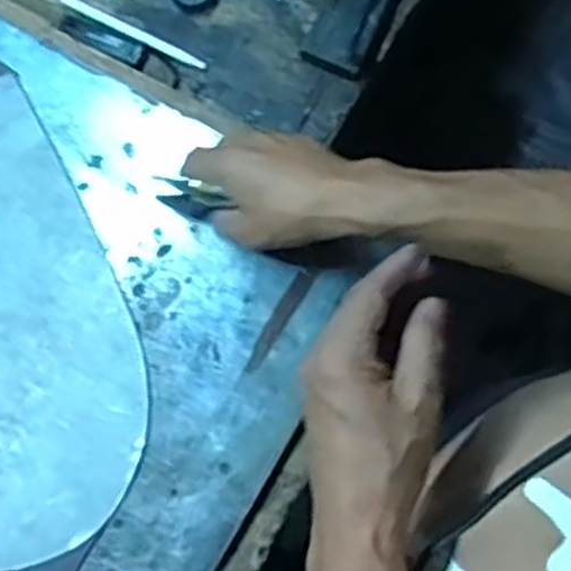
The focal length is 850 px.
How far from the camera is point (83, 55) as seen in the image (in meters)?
0.664

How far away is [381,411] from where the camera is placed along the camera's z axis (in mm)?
411

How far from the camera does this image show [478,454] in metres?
0.509

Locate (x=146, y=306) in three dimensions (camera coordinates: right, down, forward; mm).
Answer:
(-99, 14, 604)

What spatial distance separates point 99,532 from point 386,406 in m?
0.248

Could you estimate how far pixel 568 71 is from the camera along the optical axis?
3.948ft

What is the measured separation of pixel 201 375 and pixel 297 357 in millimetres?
67

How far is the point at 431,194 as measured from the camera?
0.507 m

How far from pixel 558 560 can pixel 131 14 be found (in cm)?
53.2

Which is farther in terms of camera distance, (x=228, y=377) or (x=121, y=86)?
(x=121, y=86)

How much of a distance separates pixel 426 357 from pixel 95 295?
271 mm

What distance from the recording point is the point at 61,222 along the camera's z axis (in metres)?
0.619

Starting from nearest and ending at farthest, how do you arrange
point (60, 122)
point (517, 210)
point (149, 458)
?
point (517, 210) < point (149, 458) < point (60, 122)

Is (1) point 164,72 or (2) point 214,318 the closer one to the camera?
(2) point 214,318

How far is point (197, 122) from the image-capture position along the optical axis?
63.5 cm

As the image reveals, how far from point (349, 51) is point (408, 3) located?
0.077 metres

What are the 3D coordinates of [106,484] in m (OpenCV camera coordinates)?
(-0.119, 0.129, 0.569)

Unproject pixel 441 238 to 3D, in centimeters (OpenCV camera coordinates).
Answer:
(9.2, -2.9, 51.1)

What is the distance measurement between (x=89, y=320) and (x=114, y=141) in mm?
140

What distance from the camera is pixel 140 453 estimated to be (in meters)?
0.576

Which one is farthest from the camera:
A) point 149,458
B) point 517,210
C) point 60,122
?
point 60,122

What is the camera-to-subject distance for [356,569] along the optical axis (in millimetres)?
394
